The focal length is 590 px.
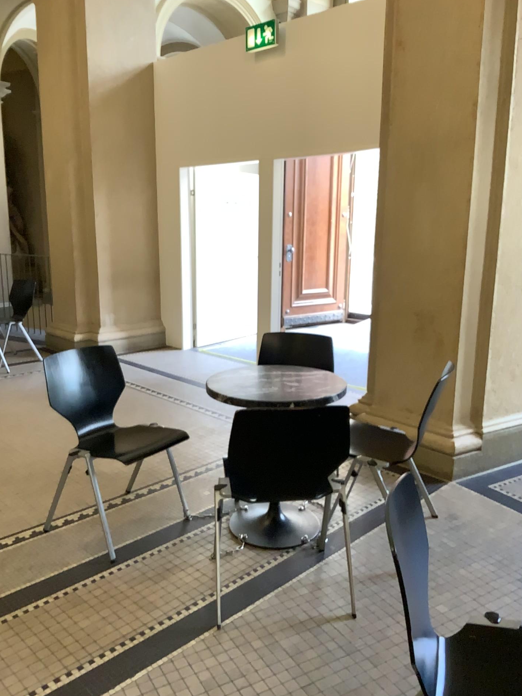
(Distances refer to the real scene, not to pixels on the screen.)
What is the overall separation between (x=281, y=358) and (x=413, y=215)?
44.6 inches

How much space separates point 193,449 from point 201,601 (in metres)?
1.56

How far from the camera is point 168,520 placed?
113 inches

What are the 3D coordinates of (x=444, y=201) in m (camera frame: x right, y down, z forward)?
(1.01, -0.81, 3.25)

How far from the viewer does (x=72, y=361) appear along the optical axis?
276 centimetres

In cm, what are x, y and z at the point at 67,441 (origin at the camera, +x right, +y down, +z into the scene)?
(-128, 62, 391)

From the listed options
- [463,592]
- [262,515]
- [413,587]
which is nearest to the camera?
[413,587]

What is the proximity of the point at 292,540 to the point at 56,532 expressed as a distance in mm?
1086

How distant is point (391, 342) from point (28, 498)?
2264mm

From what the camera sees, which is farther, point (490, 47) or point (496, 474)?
point (496, 474)

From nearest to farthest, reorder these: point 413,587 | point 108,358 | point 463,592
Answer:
1. point 413,587
2. point 463,592
3. point 108,358

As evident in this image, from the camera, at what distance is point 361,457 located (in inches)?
108

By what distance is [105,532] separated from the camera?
8.42 ft

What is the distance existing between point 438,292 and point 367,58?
226 centimetres

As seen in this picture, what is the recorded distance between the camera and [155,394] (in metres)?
4.77

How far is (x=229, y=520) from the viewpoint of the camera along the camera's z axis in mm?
2762

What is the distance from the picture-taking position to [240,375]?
9.38 feet

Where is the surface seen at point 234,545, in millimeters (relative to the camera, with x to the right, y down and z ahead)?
(-117, 890, 2656)

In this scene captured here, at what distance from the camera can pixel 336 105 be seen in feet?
15.8

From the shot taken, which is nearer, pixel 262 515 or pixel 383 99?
pixel 262 515

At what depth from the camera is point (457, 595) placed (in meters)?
2.30

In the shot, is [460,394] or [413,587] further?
[460,394]

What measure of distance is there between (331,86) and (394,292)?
221 cm
